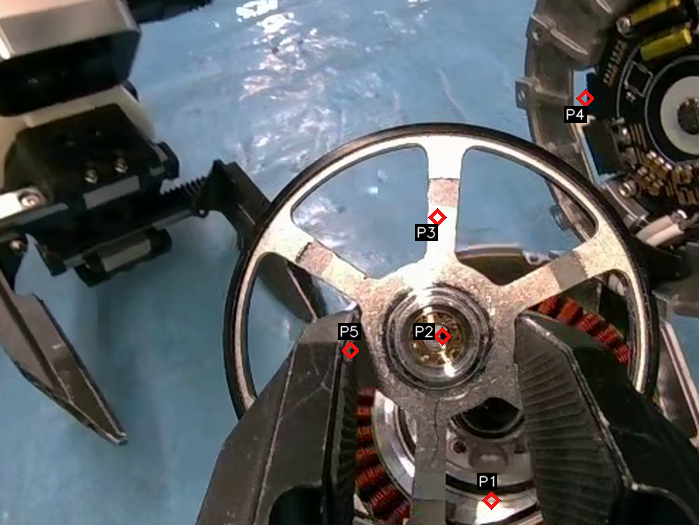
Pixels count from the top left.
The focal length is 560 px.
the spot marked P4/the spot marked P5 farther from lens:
spot marked P4
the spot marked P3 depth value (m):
0.102
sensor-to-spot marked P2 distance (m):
0.099
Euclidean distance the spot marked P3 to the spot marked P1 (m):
0.063
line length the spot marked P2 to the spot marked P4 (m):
0.077
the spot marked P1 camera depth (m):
0.118
